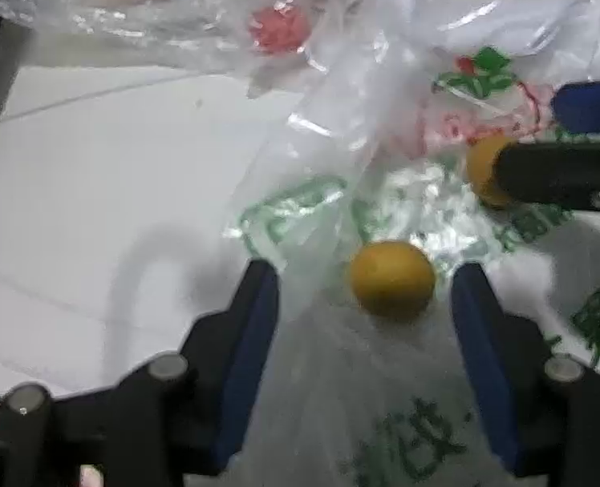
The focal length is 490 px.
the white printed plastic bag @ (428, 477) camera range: 13 cm
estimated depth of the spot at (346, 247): 16 cm
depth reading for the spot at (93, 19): 23 cm
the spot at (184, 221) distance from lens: 20 cm
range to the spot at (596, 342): 14 cm
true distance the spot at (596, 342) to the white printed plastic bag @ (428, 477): 7 cm
